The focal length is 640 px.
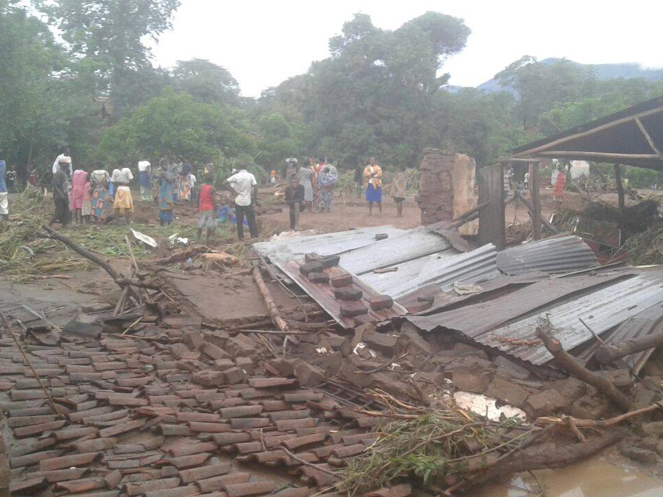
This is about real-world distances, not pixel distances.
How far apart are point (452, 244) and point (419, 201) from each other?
13.0 ft

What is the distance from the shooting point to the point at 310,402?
18.1 feet

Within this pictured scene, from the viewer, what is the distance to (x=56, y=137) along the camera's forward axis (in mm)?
25956

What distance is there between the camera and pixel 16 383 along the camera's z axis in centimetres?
597

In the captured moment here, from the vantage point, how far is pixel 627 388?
541 centimetres

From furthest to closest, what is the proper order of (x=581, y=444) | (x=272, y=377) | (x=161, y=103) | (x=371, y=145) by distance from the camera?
1. (x=371, y=145)
2. (x=161, y=103)
3. (x=272, y=377)
4. (x=581, y=444)

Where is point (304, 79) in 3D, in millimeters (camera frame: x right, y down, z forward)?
(-1774, -11172, 42578)

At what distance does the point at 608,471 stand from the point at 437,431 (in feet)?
4.53

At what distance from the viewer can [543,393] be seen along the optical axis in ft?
17.6

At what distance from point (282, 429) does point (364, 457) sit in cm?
81

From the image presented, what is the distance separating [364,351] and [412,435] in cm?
241

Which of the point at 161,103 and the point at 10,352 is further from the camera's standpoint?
the point at 161,103

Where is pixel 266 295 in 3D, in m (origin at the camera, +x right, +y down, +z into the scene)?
(-0.85, 0.61, 8.46)

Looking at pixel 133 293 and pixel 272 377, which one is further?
pixel 133 293

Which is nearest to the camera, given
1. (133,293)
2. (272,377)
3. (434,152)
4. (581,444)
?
(581,444)

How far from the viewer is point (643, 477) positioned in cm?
464

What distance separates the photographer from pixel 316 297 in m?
8.28

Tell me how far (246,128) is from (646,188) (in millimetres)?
17821

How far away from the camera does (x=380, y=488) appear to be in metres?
4.20

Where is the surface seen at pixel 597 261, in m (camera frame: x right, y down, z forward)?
(3.81, 0.18, 9.00)

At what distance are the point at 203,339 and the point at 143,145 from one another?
53.3 feet

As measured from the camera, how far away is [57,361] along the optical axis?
263 inches
